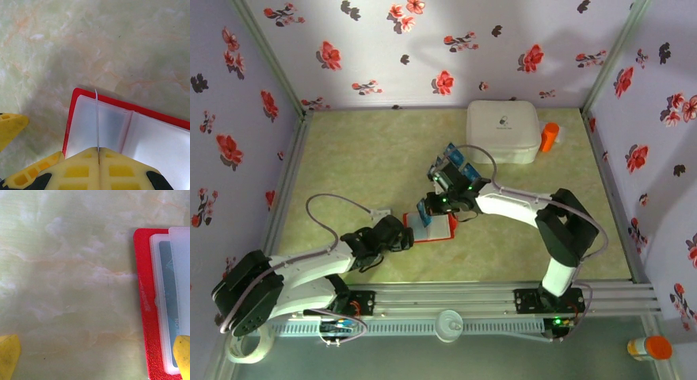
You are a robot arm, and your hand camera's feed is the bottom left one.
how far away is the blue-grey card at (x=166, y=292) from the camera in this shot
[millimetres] 106 millimetres
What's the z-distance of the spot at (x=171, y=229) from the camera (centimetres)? 11.7 centimetres
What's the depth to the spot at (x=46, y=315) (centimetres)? 10.0 centimetres
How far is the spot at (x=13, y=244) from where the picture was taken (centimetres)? 10.3 centimetres
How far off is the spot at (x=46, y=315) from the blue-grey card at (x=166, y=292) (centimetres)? 8.2 centimetres
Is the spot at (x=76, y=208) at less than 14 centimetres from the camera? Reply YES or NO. YES
